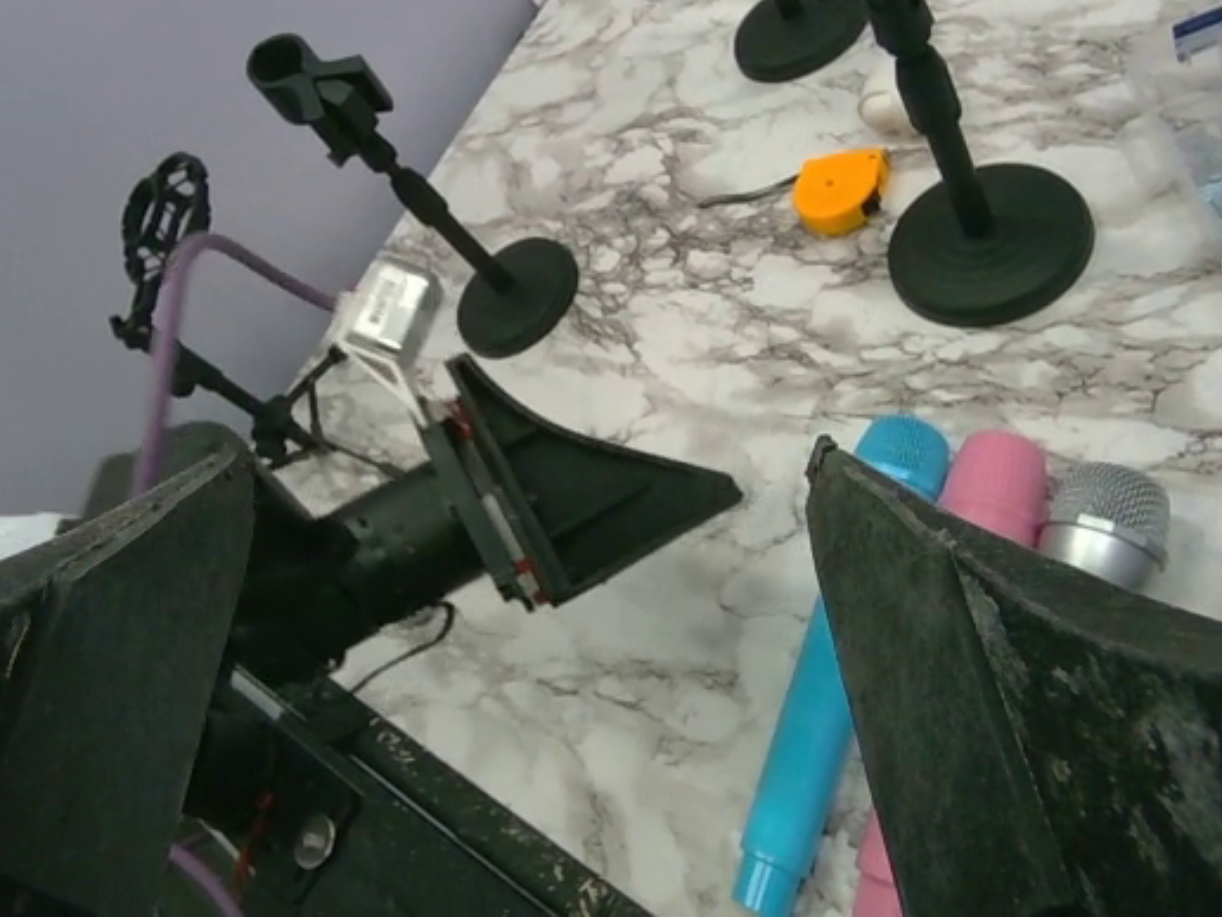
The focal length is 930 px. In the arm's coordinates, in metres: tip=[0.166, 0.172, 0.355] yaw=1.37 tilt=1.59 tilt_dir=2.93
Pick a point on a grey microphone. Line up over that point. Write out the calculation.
Grey microphone: at (1109, 512)
Where the gripper would land: (1005, 884)
Error right in the picture ≈ 0.088 m
Error up in the picture ≈ 0.117 m
Picture right, in the arm's axes = (cos(yaw), sin(yaw)) = (cos(1.37), sin(1.37)) = (0.199, 0.980)
Picture up, in the arm's axes = (-sin(yaw), cos(yaw)) = (-0.980, 0.199)
Move = error right · picture right + error up · picture up = 0.088 · (0.199, 0.980) + 0.117 · (-0.980, 0.199) = (-0.097, 0.110) m
New position = tip + move = (0.166, 0.172) + (-0.097, 0.110) = (0.069, 0.282) m
Length of the move = √((-0.097)² + 0.110²) = 0.147 m
Lined up before moving (within 0.02 m)? 0.147 ≥ 0.02, so no
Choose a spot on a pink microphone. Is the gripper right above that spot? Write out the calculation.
Pink microphone: at (998, 477)
Where the gripper would land: (1005, 884)
Error right in the picture ≈ 0.053 m
Error up in the picture ≈ 0.150 m
Picture right, in the arm's axes = (cos(yaw), sin(yaw)) = (cos(1.37), sin(1.37)) = (0.199, 0.980)
Picture up, in the arm's axes = (-sin(yaw), cos(yaw)) = (-0.980, 0.199)
Move = error right · picture right + error up · picture up = 0.053 · (0.199, 0.980) + 0.150 · (-0.980, 0.199) = (-0.136, 0.082) m
New position = tip + move = (0.166, 0.172) + (-0.136, 0.082) = (0.030, 0.254) m
Length of the move = √((-0.136)² + 0.082²) = 0.159 m
Lined up (within 0.02 m)? 0.159 ≥ 0.02, so no
